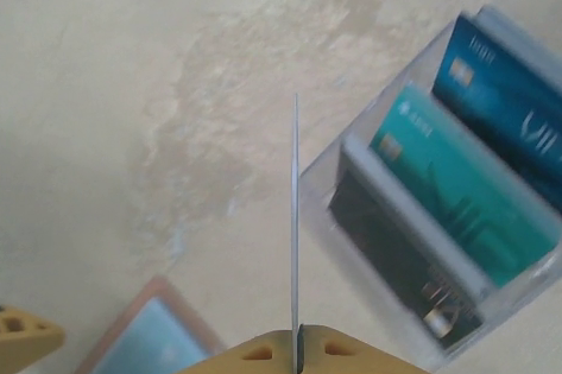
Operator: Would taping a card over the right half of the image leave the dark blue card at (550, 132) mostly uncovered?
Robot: no
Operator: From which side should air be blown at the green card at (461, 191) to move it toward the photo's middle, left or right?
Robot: right
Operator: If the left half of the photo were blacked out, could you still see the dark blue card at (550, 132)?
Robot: yes
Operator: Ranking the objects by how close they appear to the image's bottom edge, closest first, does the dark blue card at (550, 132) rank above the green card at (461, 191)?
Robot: no
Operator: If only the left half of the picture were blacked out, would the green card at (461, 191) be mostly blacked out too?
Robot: no
